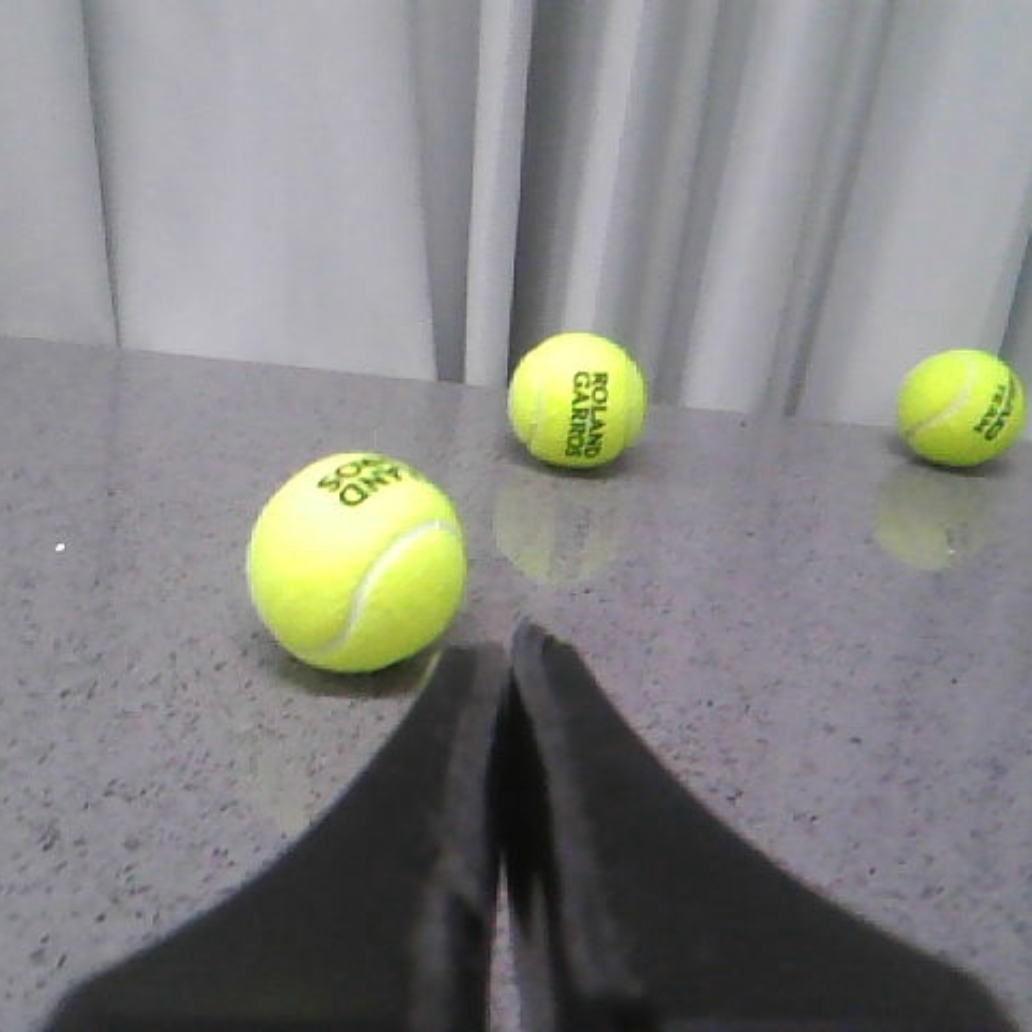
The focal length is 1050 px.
- Is the breadth of the tennis ball seen at 357,547 smaller than 1.5 in?
A) Yes B) No
- B
- What distance separates the tennis ball seen at 357,547 from the camera?
A) 3.5 in B) 12.1 in C) 6.5 in
- B
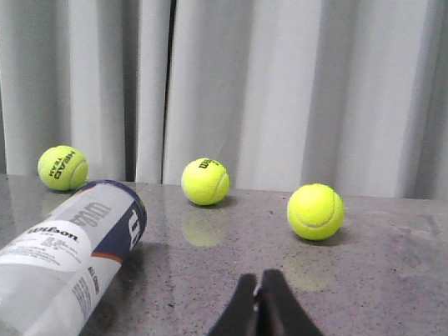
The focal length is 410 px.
- What distance separates the tennis ball seen at 315,208 from the camera?
A) 18.4 in B) 8.4 in
- A
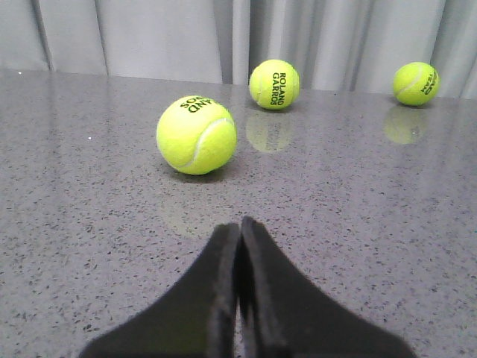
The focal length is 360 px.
- What distance separates the tennis ball seen at 196,133 from the camera?
A) 37.8 in B) 11.2 in C) 20.6 in
- B
